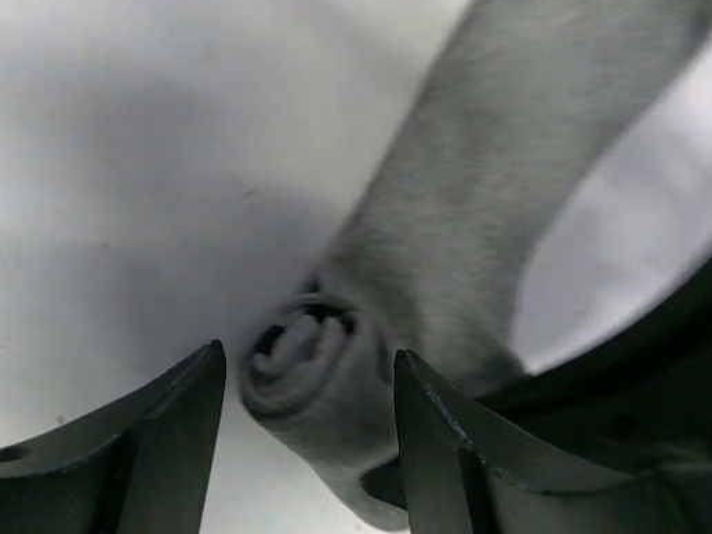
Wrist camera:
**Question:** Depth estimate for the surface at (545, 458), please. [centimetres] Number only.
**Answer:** 7.5

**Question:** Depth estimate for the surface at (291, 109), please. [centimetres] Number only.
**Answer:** 13.1

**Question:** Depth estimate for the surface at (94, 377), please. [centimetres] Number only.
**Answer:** 13.6

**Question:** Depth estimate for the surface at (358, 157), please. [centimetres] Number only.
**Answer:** 14.7

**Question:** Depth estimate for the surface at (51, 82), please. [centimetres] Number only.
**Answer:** 10.4

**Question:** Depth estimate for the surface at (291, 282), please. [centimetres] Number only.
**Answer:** 15.4

